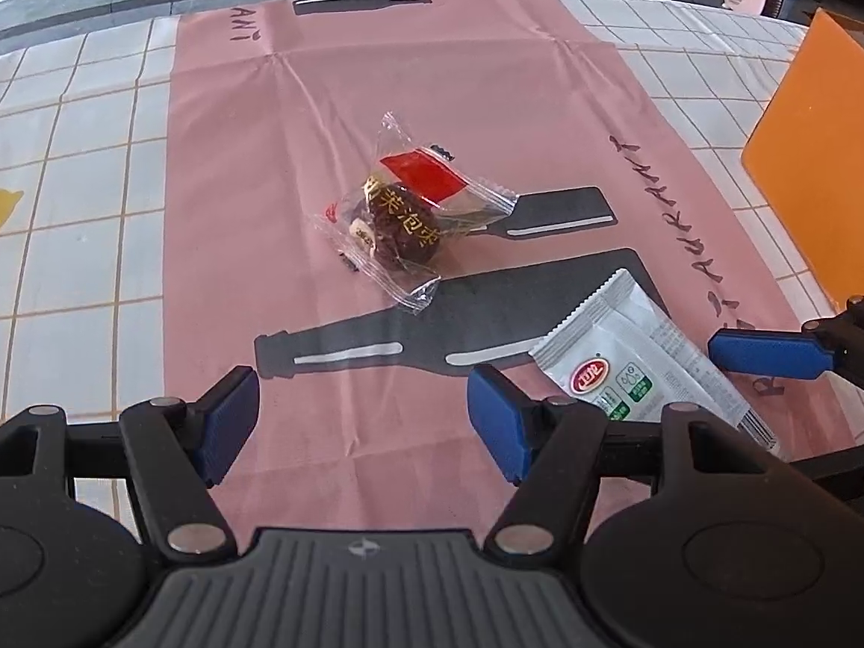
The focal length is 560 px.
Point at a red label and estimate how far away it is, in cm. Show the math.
Position in the image: (425, 175)
Endpoints: (398, 154), (452, 195)
Apparent span = sqrt((452 - 398)^2 + (195 - 154)^2) = 68 px
Real span ≈ 2.5 cm
Distance from the camera = focal length * real span / apparent span = 560 * 2.5 / 68 = 20.6 cm
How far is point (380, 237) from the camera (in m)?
0.21
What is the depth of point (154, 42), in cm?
33.0
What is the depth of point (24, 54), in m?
0.33
